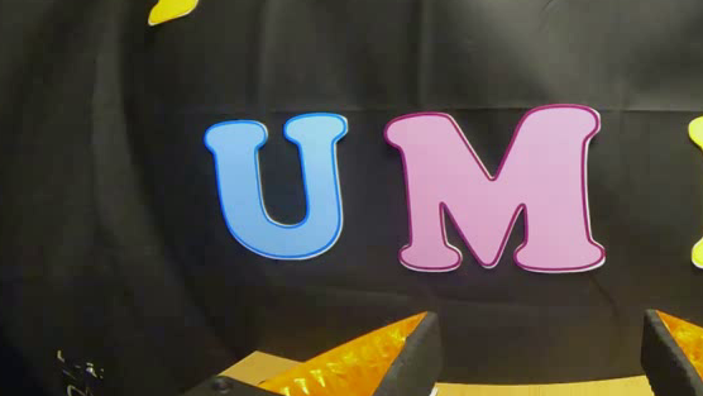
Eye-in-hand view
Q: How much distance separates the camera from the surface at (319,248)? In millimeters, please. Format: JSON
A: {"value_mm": 770}
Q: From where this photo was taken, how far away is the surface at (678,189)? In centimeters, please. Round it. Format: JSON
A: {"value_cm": 49}
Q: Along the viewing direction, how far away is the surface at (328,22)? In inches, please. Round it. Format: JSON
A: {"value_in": 28}
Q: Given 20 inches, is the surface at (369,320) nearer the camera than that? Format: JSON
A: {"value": false}
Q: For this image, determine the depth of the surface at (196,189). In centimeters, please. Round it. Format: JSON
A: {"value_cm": 87}
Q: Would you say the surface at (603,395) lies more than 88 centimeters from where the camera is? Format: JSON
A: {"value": false}
